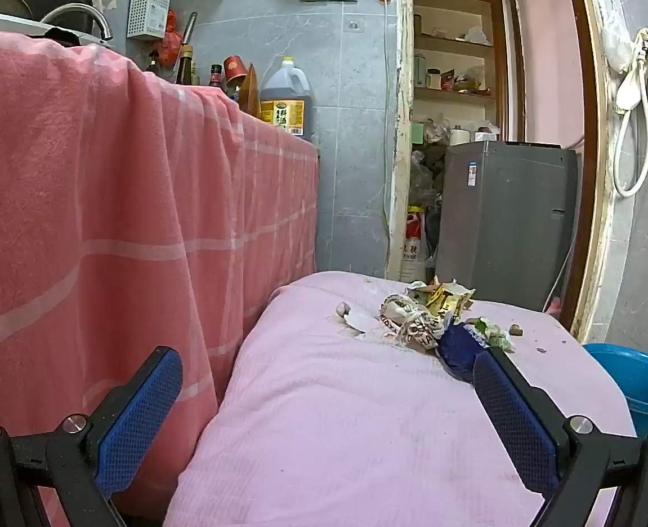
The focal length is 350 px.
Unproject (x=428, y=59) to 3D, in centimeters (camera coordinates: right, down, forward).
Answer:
(70.7, -136.4, 196.0)

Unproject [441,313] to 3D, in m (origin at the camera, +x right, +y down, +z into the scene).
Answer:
(0.162, 0.069, 0.456)

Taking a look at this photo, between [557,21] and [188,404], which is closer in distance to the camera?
[188,404]

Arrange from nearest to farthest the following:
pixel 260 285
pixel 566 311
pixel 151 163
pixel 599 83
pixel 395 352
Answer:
pixel 151 163 < pixel 395 352 < pixel 260 285 < pixel 599 83 < pixel 566 311

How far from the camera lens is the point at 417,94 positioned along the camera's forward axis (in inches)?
79.79

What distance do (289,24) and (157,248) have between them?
927 millimetres

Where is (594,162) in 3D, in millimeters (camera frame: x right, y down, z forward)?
(916, -332, 868)

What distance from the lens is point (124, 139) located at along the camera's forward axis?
15.7 cm

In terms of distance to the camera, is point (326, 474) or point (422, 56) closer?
point (326, 474)

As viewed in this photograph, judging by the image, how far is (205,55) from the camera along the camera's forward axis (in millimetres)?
870

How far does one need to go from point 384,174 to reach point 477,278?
686 millimetres

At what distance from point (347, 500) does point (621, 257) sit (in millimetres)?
1217

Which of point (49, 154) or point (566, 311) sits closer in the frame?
point (49, 154)

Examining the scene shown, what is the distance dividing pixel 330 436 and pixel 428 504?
0.090 m

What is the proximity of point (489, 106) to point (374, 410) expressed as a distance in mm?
2331

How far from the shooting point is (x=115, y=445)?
0.209 ft

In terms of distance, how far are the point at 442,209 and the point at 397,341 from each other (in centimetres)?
146.0

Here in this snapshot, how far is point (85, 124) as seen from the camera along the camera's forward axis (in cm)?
12.5

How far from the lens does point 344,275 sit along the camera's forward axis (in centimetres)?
56.3

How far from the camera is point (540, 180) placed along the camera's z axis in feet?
3.917

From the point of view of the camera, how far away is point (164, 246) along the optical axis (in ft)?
0.635

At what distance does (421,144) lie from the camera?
6.275ft

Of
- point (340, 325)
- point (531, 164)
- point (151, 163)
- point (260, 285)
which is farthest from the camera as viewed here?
point (531, 164)
